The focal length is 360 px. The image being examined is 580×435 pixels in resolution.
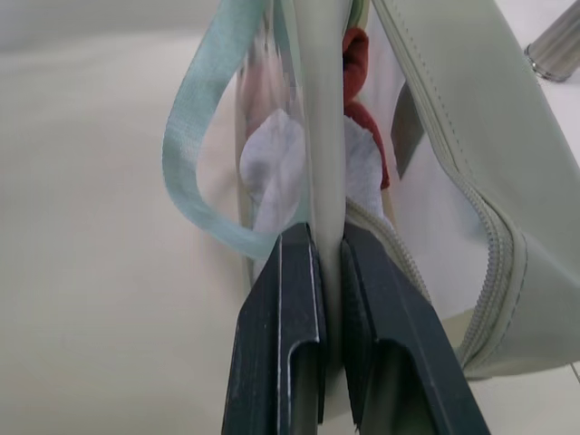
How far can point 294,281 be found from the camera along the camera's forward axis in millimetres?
66

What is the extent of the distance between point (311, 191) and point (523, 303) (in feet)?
0.186

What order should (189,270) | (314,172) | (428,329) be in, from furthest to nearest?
(189,270), (314,172), (428,329)

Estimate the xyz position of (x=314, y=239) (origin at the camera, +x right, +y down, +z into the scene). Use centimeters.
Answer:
(0.6, 0.5, 7.7)

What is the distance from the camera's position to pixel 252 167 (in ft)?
0.622

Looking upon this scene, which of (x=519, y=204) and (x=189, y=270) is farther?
(x=189, y=270)

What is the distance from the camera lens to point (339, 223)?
78mm

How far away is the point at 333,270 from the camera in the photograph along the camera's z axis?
2.97 inches

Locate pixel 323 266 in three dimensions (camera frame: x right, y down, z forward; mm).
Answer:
(8, 10, 76)

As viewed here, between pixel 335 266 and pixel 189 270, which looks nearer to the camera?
pixel 335 266

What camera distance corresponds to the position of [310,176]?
8.0 centimetres

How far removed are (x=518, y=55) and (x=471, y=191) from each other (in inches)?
2.20

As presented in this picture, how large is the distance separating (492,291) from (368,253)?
0.115ft

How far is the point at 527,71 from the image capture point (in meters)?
0.115

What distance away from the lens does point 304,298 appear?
6.3 centimetres

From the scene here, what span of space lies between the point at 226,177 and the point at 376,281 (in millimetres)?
197

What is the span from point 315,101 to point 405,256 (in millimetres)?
43

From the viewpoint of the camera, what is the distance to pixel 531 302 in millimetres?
84

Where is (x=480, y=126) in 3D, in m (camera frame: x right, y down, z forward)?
(0.060, -0.028, 0.110)

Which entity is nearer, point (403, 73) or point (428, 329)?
point (428, 329)

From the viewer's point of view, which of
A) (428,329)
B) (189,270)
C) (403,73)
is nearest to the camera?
(428,329)

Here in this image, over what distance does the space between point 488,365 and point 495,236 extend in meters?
0.032

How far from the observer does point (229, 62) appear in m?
0.163
